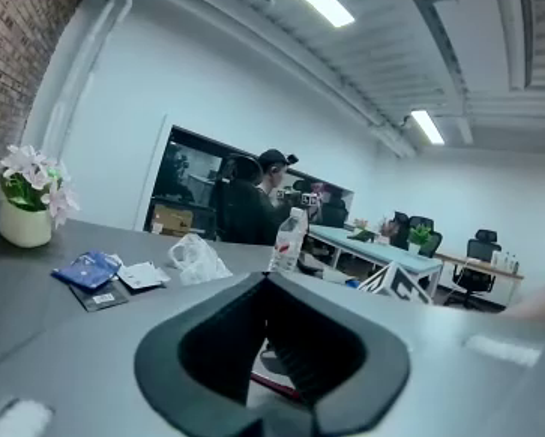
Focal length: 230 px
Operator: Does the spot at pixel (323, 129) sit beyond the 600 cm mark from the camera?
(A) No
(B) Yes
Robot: (A)
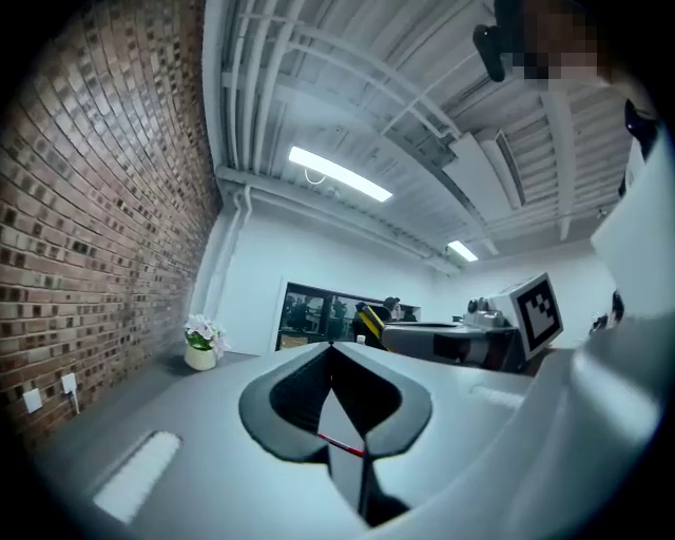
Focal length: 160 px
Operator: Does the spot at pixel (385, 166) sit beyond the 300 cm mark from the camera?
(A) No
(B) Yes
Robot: (A)
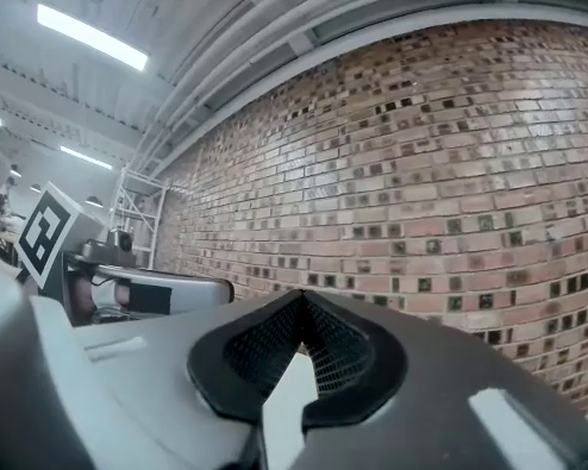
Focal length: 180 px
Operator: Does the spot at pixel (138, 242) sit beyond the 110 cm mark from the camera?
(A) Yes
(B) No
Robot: (A)
